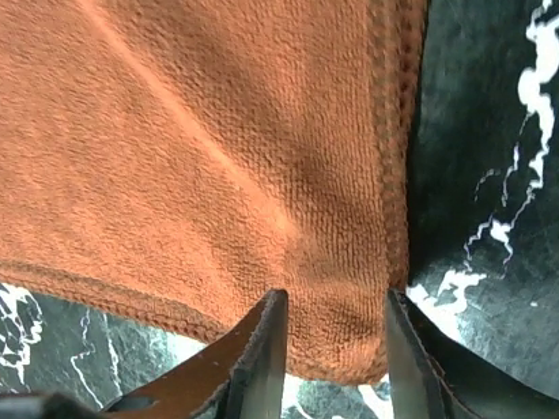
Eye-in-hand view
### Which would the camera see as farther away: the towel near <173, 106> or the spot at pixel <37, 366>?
the spot at pixel <37, 366>

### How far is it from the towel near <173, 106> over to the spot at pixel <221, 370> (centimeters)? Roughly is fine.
8 cm

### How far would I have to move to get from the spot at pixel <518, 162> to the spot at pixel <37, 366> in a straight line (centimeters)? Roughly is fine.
25 cm

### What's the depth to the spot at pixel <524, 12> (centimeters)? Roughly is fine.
11 cm

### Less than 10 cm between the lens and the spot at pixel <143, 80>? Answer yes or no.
no

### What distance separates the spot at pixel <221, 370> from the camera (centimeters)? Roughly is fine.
9 cm

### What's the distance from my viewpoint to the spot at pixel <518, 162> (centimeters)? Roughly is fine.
12 cm

